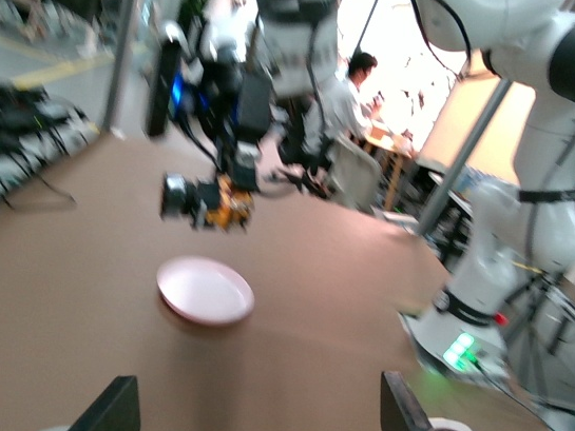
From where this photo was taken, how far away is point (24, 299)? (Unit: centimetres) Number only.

65.0

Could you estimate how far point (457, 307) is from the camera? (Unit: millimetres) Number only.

869

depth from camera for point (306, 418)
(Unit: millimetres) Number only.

638

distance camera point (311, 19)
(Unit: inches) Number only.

18.5

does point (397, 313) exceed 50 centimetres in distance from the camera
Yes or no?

Yes

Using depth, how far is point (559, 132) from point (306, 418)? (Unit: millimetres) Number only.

605

